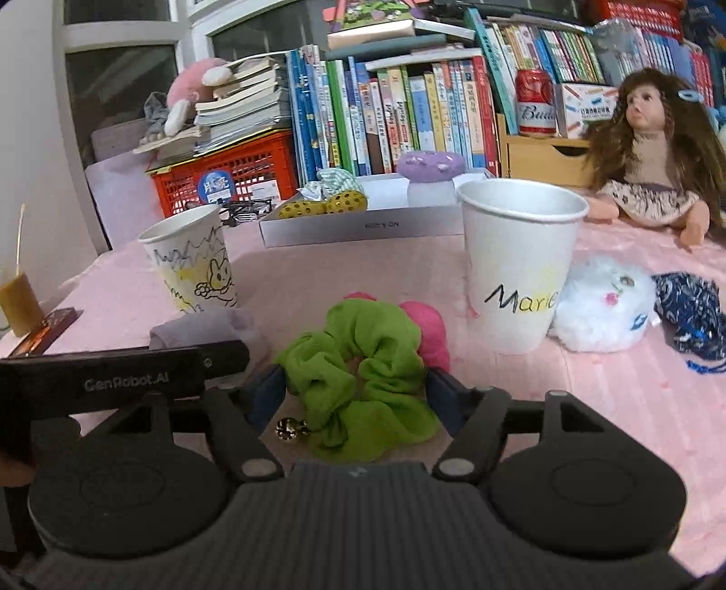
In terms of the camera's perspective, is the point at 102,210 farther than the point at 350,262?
Yes

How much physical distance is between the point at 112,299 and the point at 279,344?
0.990 ft

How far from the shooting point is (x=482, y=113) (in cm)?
48.7

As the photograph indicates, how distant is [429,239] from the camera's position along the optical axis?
34.9cm

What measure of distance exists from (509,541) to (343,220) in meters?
0.356

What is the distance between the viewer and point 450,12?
451 mm

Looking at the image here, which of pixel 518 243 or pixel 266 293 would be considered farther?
pixel 266 293

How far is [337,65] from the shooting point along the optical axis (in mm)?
506

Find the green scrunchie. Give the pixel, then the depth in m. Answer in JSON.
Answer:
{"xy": [363, 377], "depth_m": 0.131}

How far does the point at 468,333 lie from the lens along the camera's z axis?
8.22 inches

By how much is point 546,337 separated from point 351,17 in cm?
65.9

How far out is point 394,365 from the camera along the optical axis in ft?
0.410

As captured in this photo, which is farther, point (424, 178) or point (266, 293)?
point (424, 178)

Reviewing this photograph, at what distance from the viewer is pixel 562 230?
13.7 cm

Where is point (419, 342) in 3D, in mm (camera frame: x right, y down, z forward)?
(24, 22, 133)

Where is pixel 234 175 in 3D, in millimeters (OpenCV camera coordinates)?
(-249, -226, 622)

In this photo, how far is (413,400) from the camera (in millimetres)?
123

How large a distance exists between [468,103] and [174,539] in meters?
0.620
